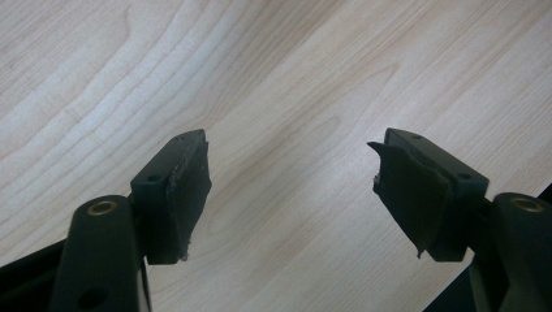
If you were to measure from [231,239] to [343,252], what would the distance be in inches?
2.74

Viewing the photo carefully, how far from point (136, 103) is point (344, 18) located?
13.5 cm

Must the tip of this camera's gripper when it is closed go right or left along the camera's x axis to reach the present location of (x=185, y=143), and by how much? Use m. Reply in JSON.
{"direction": "left", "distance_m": 0.036}

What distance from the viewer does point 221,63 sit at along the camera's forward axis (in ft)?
0.553

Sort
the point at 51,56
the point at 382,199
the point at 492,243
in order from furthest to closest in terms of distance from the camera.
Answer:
the point at 51,56 → the point at 382,199 → the point at 492,243

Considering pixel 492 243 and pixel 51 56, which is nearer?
pixel 492 243

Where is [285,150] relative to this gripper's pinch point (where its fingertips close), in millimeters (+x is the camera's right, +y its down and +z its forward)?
(1, 1, 64)

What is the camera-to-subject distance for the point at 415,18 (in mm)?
175

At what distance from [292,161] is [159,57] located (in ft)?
0.329

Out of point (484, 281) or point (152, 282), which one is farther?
point (152, 282)

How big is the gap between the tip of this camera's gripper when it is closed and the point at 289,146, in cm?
6.4

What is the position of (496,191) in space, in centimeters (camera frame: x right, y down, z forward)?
(14.1, 2.3, 18.0)

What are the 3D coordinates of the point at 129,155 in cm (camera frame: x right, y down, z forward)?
(-8.7, -0.1, 16.7)

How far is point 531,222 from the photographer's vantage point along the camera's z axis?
6.3 cm

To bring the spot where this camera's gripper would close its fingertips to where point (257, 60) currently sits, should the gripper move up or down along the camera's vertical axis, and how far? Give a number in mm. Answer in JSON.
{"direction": "up", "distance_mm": 53}

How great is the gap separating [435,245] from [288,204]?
3.99 inches

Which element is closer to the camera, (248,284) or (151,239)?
(151,239)

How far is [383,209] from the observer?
0.176 metres

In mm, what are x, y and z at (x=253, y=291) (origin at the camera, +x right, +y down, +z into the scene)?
(-14, 83, 172)

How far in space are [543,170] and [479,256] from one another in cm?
16.6

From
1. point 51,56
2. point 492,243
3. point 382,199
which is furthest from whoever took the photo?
point 51,56

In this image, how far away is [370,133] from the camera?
0.175 meters

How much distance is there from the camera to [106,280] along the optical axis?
52 mm

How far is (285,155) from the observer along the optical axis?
0.172 metres

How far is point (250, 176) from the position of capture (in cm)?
17.1

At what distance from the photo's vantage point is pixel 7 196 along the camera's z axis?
0.163 metres

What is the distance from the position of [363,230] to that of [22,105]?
21.6cm
